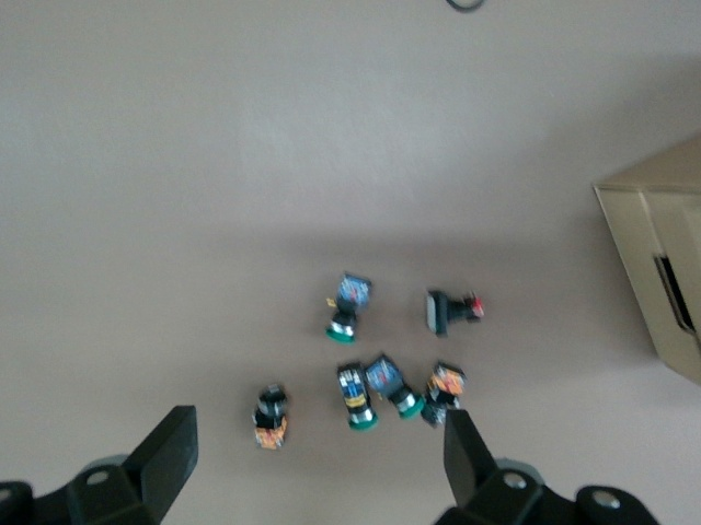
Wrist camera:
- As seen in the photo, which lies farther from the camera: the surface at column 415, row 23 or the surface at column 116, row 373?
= surface at column 116, row 373
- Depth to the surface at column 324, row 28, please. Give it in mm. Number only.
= 470
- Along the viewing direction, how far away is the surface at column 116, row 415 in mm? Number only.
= 565
